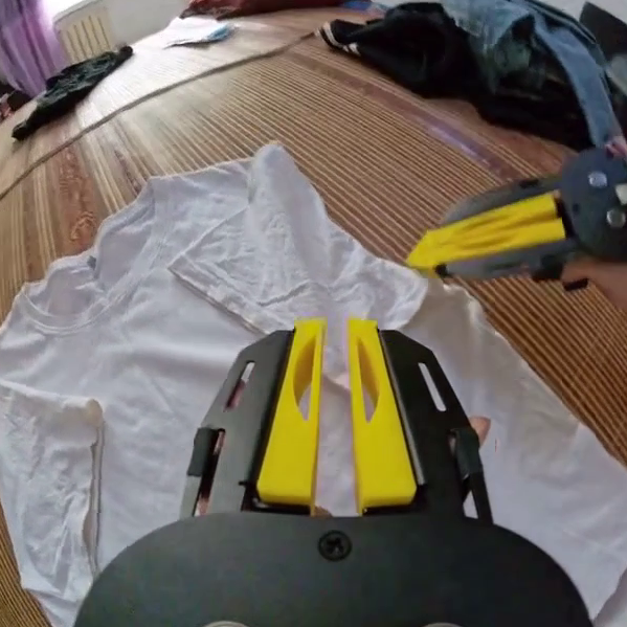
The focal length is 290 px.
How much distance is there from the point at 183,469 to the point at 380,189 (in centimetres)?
78.4

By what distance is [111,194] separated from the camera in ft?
2.494

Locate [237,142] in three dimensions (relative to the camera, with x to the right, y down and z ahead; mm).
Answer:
(-248, -539, 832)

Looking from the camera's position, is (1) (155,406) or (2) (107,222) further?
(2) (107,222)

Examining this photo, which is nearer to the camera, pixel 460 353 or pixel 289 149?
pixel 460 353

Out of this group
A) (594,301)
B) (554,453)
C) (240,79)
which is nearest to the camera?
(554,453)

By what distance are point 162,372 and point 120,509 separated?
300 millimetres

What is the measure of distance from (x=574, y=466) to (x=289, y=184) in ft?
3.141

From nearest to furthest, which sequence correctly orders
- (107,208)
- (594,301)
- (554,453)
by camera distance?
(554,453) → (594,301) → (107,208)

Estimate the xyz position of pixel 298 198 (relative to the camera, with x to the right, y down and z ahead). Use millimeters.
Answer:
(-39, -286, 700)

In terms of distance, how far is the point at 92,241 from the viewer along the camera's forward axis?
2.249 feet

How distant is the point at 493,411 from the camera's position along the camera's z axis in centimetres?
47.4

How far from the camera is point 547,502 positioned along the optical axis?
401 mm

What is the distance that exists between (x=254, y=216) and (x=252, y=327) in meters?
0.283

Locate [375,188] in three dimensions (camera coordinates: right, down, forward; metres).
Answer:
(0.160, -0.332, 0.731)

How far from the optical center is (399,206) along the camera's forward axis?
2.309 feet

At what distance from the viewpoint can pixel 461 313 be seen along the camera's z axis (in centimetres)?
55.7

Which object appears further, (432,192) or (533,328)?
(432,192)

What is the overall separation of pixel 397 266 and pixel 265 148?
0.525 metres

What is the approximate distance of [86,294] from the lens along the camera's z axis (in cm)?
60.2

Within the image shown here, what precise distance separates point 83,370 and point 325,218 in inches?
26.07

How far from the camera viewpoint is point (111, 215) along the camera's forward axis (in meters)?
0.723

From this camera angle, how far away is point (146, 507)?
0.433 meters
